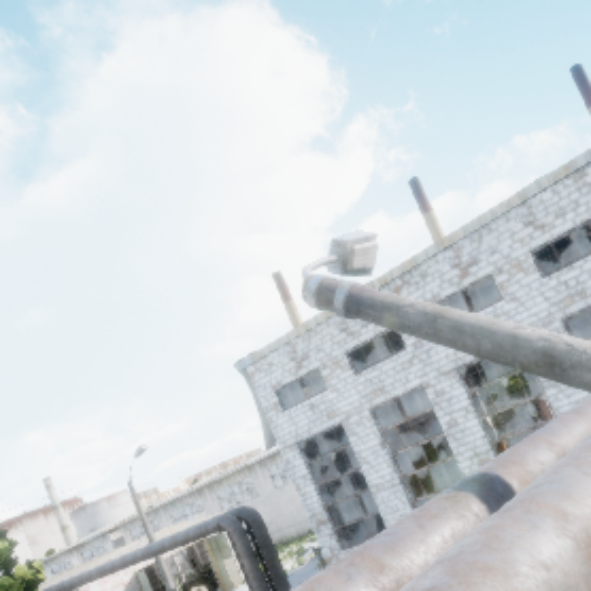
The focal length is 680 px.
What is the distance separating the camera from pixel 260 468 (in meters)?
62.5

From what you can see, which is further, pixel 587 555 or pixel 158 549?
pixel 158 549

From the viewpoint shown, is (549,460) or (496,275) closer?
(549,460)

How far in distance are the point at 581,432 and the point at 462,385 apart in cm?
2001

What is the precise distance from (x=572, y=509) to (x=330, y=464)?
3054 centimetres

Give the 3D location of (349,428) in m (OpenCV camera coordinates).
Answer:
(2.42, 5.65, 28.11)

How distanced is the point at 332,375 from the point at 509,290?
8805 mm

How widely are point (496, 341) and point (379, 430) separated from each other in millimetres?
23690

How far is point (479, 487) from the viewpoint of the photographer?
3.85 meters

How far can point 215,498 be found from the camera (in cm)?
6689

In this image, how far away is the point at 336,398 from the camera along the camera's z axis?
28.4 metres

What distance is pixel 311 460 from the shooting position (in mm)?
30865

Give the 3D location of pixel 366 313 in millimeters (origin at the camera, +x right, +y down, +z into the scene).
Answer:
(547, 148, 4918)

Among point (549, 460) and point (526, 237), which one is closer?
point (549, 460)

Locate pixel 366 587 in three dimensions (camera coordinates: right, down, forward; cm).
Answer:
(32, 129, 286)

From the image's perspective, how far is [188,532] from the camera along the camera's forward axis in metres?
28.6

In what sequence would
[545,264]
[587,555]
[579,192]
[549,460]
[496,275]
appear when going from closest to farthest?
[587,555], [549,460], [579,192], [496,275], [545,264]

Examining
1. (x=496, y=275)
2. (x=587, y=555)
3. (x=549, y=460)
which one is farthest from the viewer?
(x=496, y=275)

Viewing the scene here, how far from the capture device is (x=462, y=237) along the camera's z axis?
77.7 feet

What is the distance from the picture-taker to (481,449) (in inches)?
947

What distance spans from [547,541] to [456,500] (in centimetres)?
149

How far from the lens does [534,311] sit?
879 inches

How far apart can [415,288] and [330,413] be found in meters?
6.94
